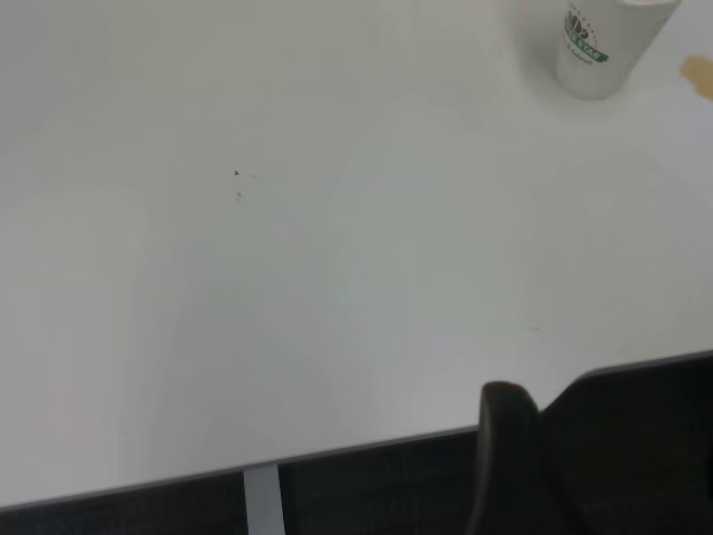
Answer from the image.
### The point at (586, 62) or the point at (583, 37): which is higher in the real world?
The point at (583, 37)

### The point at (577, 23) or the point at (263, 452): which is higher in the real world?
The point at (577, 23)

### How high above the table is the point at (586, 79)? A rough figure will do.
Roughly 24 mm

